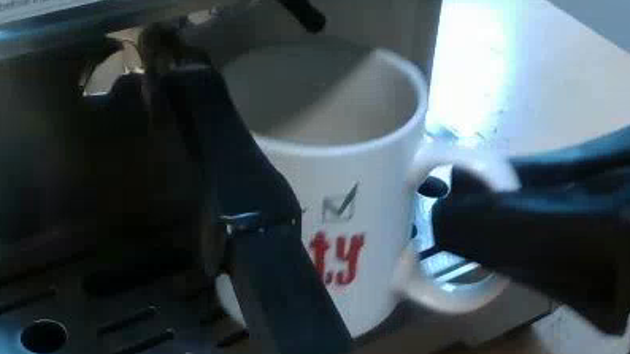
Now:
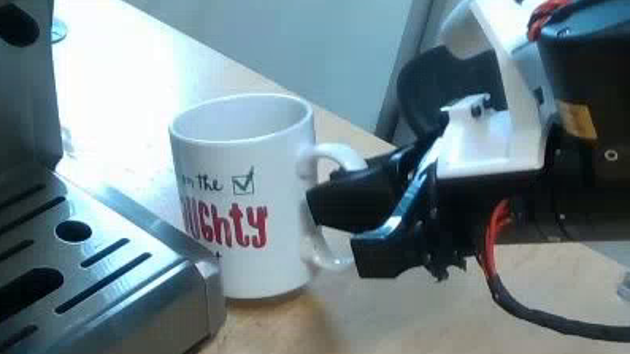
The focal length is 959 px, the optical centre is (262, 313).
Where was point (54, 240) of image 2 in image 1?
[416, 192]
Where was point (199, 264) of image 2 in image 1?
hidden
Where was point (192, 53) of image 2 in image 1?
[559, 23]
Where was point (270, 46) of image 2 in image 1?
[616, 27]
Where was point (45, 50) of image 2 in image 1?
[437, 3]
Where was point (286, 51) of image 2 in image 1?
out of view
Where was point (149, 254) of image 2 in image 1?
hidden
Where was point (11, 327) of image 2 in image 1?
hidden
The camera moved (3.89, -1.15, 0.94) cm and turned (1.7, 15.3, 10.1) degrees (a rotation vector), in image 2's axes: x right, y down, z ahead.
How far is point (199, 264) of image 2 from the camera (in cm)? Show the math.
Same point in image 1: hidden, so can't triangulate
Depth ≈ 50.0 cm
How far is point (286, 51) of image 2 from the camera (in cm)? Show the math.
Same point in image 1: out of view, so can't triangulate
Depth ≈ 161.0 cm
